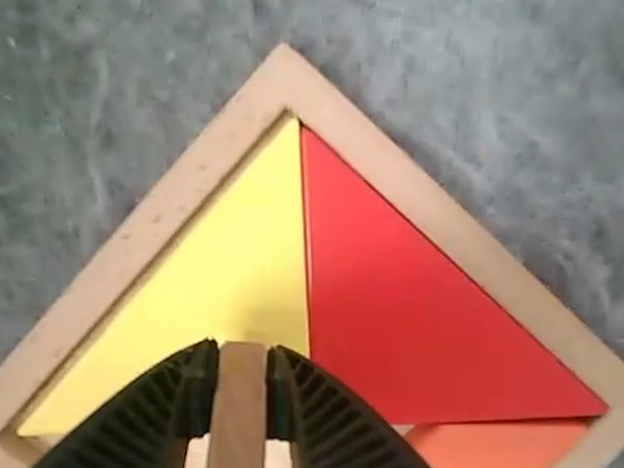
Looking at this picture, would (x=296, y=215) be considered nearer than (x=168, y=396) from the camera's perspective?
No

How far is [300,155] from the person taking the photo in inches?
5.27

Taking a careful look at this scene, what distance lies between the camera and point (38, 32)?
0.442 feet

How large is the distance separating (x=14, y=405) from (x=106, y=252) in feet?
0.14

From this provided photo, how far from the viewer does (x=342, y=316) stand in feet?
0.45

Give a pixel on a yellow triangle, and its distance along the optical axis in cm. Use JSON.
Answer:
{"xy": [214, 280], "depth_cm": 13.6}

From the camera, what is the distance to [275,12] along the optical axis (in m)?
0.14

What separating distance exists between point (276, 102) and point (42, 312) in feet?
0.24

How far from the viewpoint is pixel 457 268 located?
0.14 meters

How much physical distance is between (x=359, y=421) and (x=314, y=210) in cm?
5.1

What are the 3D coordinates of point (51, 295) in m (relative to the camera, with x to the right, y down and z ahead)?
(-0.062, 0.015, 0.141)

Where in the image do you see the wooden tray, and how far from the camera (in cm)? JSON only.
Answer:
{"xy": [128, 226], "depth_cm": 13.3}

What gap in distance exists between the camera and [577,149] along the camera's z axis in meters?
0.14

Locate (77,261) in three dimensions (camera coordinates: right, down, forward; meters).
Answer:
(-0.055, 0.006, 0.141)

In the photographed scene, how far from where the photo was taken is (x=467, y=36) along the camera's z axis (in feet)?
0.46

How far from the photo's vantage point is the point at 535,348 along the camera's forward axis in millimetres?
141

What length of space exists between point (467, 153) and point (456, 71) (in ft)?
0.06

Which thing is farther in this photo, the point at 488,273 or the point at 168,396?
the point at 488,273

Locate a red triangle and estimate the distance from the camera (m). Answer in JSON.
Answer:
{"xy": [402, 292], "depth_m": 0.138}
